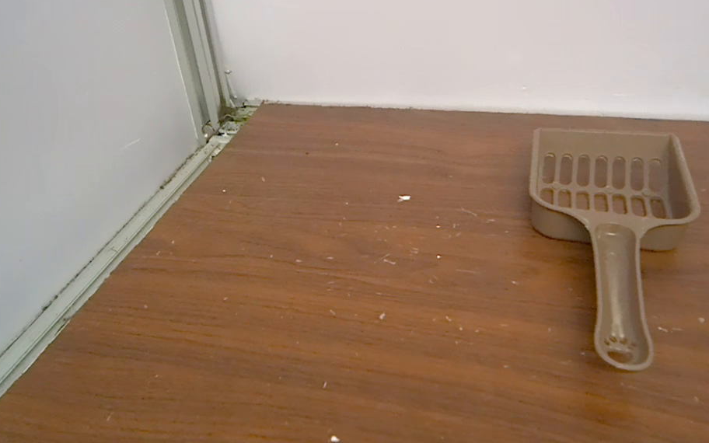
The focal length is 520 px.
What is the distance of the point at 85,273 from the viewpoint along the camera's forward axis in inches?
14.05

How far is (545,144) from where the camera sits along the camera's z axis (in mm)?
369

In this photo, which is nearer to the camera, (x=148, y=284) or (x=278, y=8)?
(x=148, y=284)

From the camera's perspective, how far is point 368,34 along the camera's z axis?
46.6cm

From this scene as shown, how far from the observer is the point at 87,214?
1.270 ft

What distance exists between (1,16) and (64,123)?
0.239ft

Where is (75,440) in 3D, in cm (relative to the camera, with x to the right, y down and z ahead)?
(-12.3, 9.0, 23.1)

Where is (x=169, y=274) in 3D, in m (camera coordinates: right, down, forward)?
(-0.111, 0.030, 0.314)

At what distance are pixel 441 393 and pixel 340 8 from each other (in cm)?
34.0

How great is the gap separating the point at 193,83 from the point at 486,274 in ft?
1.090

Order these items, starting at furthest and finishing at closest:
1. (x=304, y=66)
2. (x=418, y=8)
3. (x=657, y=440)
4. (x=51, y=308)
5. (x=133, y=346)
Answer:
1. (x=304, y=66)
2. (x=418, y=8)
3. (x=51, y=308)
4. (x=133, y=346)
5. (x=657, y=440)

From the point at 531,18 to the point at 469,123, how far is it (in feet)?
0.312

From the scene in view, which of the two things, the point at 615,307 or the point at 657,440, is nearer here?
the point at 657,440

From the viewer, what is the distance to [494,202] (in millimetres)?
340

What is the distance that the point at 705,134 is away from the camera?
400 mm

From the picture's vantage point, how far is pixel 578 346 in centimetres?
24.8

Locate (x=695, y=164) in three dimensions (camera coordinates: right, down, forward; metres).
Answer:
(0.237, -0.037, 0.366)

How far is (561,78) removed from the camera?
447 mm

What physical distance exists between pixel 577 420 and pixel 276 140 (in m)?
0.302

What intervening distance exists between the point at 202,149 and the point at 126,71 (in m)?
0.090

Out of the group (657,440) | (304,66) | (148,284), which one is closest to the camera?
(657,440)

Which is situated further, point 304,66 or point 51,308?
point 304,66

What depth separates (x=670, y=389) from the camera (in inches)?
8.89
